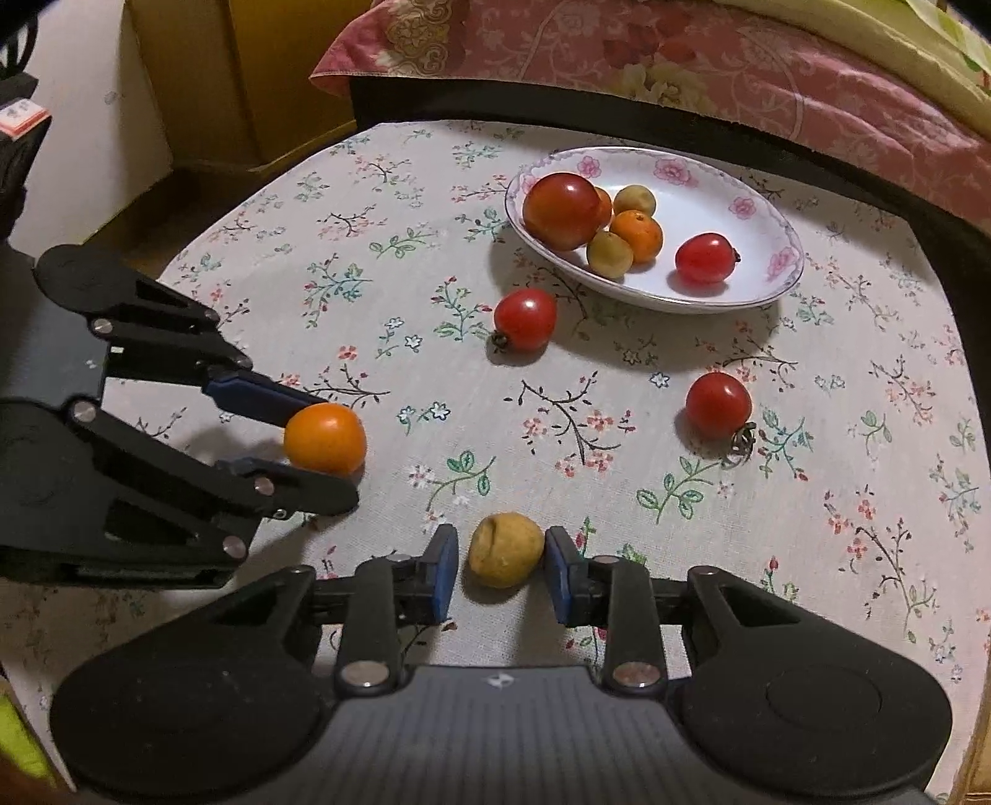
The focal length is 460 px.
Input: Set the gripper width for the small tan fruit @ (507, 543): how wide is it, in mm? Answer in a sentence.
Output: The breadth of the small tan fruit @ (507, 543) is about 22 mm.
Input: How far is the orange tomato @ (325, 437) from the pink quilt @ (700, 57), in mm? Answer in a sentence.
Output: The direct distance between the orange tomato @ (325, 437) and the pink quilt @ (700, 57) works out to 395 mm.
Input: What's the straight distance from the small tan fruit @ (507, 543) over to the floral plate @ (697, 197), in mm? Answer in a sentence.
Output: The floral plate @ (697, 197) lies at a distance from the small tan fruit @ (507, 543) of about 285 mm.
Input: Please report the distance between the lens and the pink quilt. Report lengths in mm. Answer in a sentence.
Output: The camera sees the pink quilt at a depth of 258 mm.
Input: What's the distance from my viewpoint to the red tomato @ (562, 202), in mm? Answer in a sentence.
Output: The red tomato @ (562, 202) is at a depth of 213 mm.
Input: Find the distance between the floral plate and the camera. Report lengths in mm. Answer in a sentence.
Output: The floral plate appears at a camera distance of 281 mm.
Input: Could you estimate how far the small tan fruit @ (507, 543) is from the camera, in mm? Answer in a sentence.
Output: The camera is separated from the small tan fruit @ (507, 543) by 139 mm.
